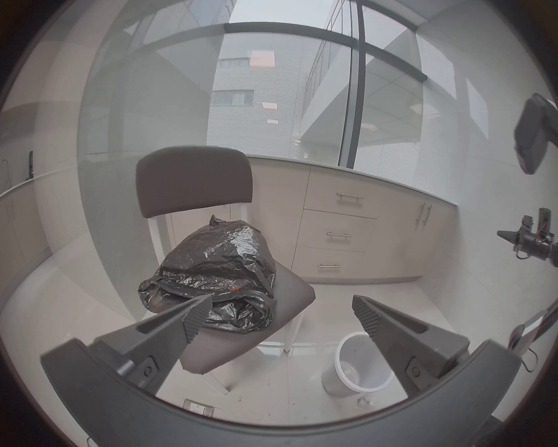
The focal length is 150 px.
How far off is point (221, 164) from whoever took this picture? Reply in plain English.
It's 46.1 centimetres away.
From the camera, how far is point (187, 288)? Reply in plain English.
Depth: 31.4 centimetres.
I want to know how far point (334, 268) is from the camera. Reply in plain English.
Its depth is about 94.3 centimetres.
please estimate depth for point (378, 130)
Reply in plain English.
It's 103.8 centimetres away.
